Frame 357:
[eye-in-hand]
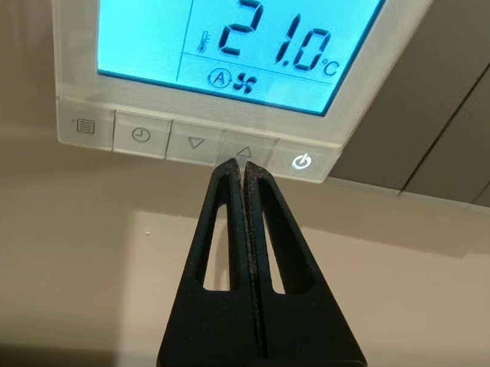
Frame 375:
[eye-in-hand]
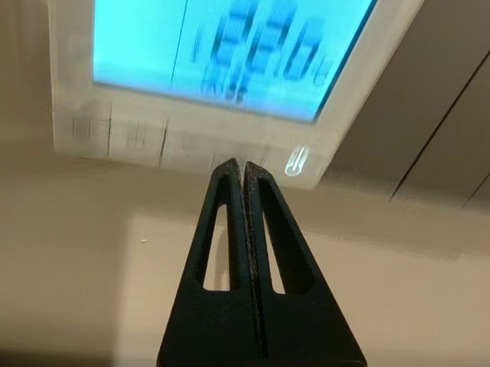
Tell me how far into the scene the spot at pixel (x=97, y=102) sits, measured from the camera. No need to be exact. 0.10 m from the camera.
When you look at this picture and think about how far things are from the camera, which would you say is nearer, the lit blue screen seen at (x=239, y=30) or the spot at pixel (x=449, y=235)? The lit blue screen seen at (x=239, y=30) is closer.
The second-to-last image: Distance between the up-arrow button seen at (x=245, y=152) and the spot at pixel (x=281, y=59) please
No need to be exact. roughly 0.03 m
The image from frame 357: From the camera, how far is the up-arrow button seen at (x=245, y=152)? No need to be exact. It's roughly 0.12 m from the lens.
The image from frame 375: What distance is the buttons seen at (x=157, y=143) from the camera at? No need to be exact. Depth: 0.12 m.
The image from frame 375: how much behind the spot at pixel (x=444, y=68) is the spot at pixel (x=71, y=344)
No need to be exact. Around 0.12 m, I think.
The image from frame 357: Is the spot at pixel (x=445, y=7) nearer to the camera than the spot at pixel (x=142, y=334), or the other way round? The closer one is the spot at pixel (x=445, y=7).
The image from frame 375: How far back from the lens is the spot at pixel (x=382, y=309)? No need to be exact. That's 0.23 m.
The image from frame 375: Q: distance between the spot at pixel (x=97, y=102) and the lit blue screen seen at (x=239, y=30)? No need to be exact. 0.04 m or so.
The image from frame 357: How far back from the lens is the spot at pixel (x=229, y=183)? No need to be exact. It's about 0.11 m away.
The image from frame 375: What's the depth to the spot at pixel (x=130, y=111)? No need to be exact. The spot at pixel (x=130, y=111) sits about 0.11 m away.
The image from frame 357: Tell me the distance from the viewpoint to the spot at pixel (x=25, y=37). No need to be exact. That's 0.10 m.
